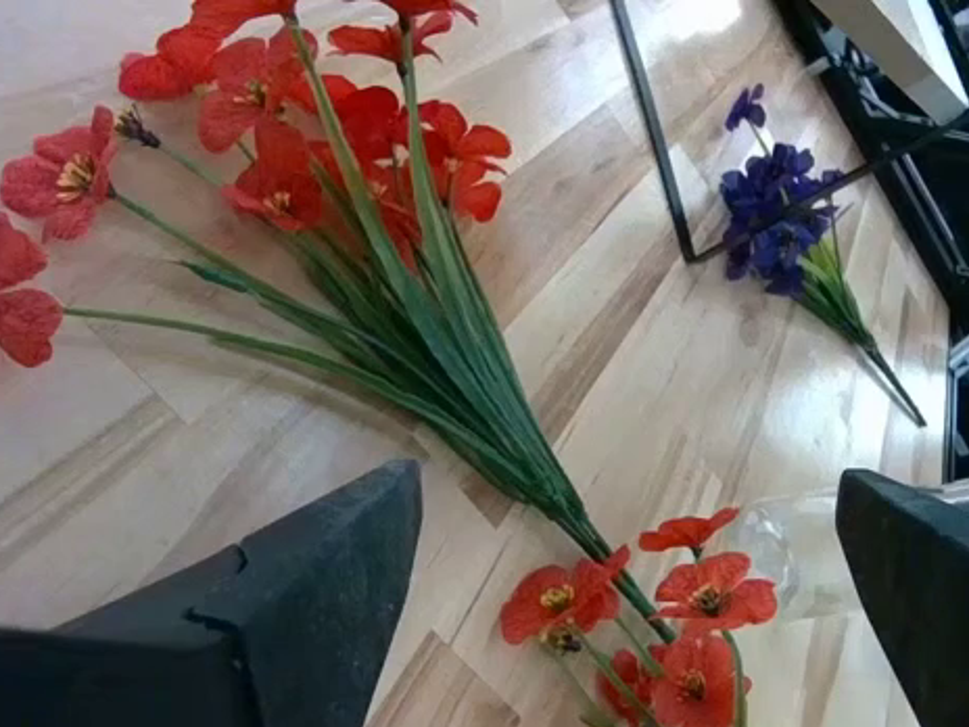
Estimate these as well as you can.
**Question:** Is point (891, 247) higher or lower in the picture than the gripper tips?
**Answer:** Point (891, 247) is higher in the picture.

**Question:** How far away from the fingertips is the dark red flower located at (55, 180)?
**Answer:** 162 mm in a straight line.

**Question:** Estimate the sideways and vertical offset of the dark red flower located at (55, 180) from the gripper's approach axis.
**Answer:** You'd move 137 mm left and 46 mm up.

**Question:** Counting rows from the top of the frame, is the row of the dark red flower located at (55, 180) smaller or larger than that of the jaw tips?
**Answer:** The row number is smaller for the dark red flower located at (55, 180).

